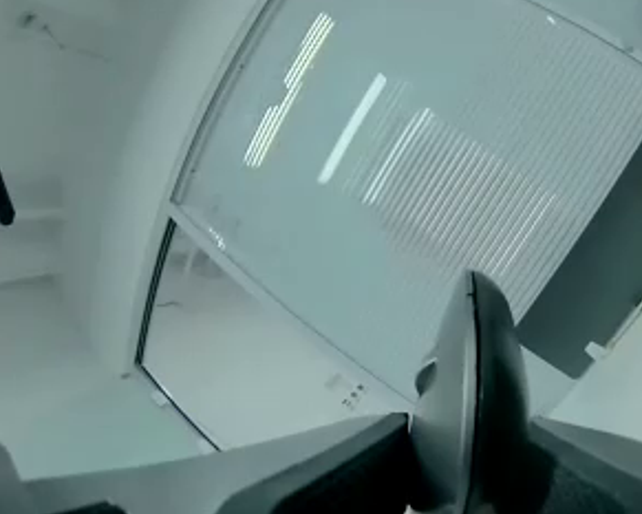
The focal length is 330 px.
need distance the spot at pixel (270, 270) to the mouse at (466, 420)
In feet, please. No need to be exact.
4
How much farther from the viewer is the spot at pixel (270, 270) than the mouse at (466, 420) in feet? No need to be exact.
4
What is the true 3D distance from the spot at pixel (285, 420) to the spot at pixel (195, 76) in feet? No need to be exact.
6
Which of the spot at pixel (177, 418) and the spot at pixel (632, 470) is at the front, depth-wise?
spot at pixel (632, 470)
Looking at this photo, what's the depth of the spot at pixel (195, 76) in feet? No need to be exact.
4
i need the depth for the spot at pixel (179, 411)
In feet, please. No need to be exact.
5
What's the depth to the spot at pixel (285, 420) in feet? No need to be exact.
7
